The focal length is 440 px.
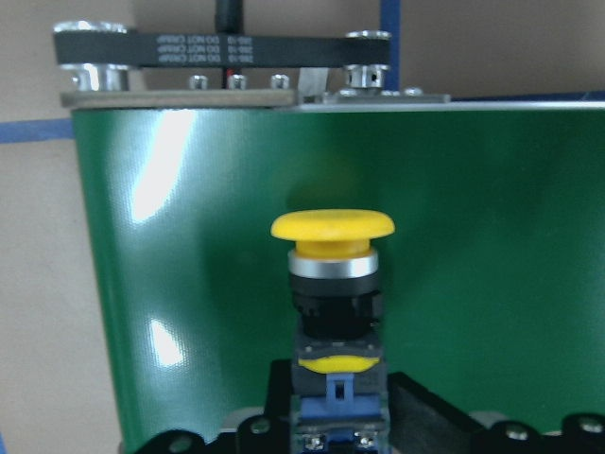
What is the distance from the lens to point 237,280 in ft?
0.561

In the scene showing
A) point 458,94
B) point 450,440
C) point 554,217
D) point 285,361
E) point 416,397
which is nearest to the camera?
point 450,440

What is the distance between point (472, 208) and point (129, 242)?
132mm

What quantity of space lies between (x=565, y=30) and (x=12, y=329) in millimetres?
338

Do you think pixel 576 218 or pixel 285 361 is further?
pixel 576 218

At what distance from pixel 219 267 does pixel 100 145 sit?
60 millimetres

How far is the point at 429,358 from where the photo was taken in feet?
0.620

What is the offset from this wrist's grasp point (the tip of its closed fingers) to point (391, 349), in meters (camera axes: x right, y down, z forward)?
(0.024, -0.006, 0.026)

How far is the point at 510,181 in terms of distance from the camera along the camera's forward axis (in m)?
0.171

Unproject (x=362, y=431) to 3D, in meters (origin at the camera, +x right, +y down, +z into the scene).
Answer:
(0.017, 0.061, 0.131)

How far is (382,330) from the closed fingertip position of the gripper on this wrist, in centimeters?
3.4

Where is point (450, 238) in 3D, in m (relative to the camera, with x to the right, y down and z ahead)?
(0.058, 0.004, 0.175)

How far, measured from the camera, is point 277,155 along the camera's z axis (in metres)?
0.159

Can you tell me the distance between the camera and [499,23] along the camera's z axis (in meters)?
0.220

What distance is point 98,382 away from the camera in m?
0.260

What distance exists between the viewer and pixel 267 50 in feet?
0.534

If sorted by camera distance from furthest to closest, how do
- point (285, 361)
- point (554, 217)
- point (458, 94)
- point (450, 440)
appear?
point (458, 94), point (554, 217), point (285, 361), point (450, 440)

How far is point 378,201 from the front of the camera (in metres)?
0.168

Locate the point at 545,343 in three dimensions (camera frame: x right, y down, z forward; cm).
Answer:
(10.6, 5.1, 19.3)

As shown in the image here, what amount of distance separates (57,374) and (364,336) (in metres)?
0.206

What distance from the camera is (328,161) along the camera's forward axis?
161 mm

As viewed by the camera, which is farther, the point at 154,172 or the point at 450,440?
the point at 154,172

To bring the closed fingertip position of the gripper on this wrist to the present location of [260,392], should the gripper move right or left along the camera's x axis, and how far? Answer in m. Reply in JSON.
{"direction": "left", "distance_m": 0.031}

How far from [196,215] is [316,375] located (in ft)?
0.234

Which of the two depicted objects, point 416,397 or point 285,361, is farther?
point 285,361

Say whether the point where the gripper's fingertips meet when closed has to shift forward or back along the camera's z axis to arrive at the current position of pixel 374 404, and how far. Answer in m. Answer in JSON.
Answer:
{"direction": "back", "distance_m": 0.024}

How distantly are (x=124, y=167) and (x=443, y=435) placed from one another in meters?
0.130
